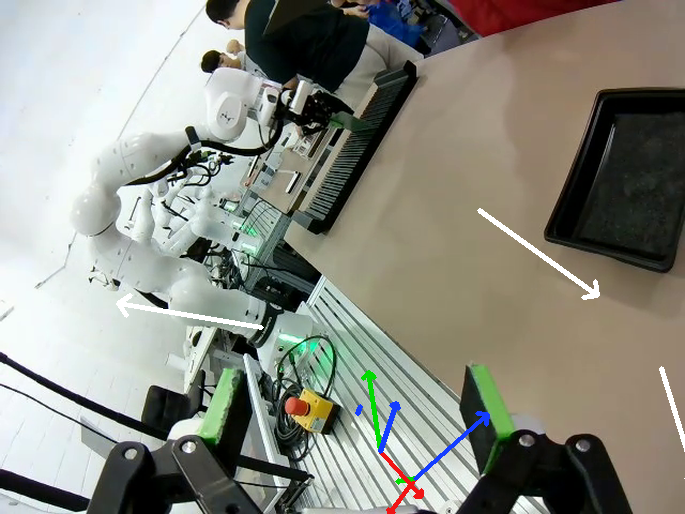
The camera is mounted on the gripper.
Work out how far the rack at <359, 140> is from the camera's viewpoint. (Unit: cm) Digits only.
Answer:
93.6
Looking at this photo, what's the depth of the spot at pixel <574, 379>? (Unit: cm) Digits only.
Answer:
26.8
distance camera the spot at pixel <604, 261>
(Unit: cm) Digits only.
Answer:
28.8
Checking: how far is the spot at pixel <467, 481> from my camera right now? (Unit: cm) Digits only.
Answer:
45.3
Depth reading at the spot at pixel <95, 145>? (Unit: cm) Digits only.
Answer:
418.2
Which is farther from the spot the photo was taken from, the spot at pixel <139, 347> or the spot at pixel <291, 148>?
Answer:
spot at pixel <139, 347>
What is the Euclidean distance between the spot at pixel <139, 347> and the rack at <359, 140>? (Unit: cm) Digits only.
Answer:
431.2
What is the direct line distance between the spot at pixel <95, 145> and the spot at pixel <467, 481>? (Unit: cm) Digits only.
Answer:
542.3
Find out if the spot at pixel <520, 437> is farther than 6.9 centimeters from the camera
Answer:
yes
